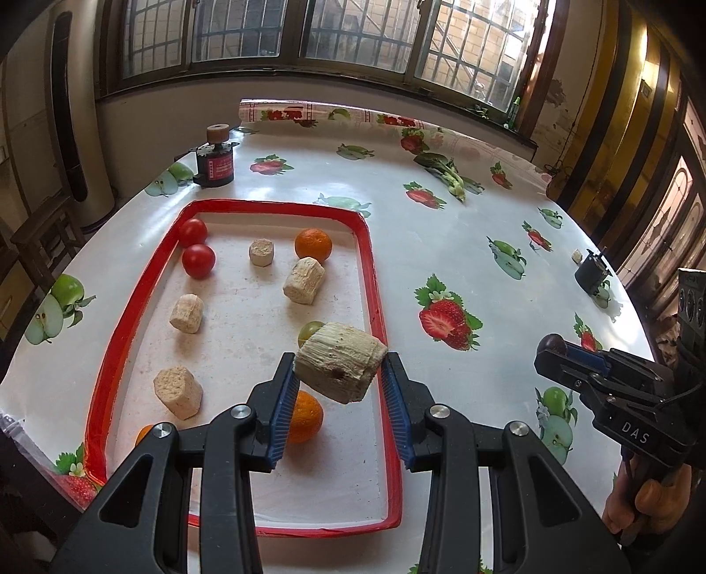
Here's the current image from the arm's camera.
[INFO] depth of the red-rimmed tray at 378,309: 216 millimetres
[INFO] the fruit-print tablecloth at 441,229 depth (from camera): 369 millimetres
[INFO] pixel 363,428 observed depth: 176 millimetres
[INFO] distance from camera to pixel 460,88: 1115 millimetres
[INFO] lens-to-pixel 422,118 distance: 1125 millimetres
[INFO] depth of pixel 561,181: 1105 millimetres
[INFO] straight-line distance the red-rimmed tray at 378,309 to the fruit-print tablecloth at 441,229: 219 millimetres
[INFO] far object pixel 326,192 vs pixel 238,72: Pixel 238,72
